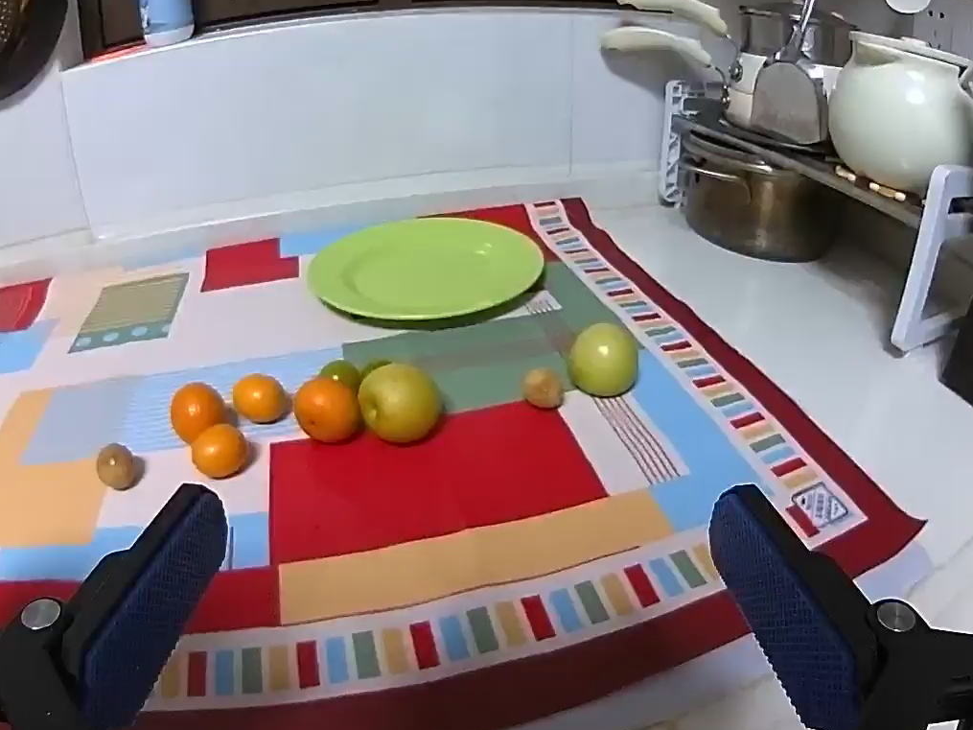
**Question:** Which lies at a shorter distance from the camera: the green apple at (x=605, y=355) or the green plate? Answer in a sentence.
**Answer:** Of the green apple at (x=605, y=355) and the green plate, nearest the camera position is the green apple.

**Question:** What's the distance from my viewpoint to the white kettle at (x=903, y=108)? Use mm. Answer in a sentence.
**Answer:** The camera sees the white kettle at (x=903, y=108) at a depth of 363 millimetres.

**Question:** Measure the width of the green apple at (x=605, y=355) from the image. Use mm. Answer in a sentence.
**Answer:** The true width of the green apple at (x=605, y=355) is 48 millimetres.

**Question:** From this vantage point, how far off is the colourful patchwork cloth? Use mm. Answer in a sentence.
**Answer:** Seen from the camera, the colourful patchwork cloth lies at a depth of 271 millimetres.

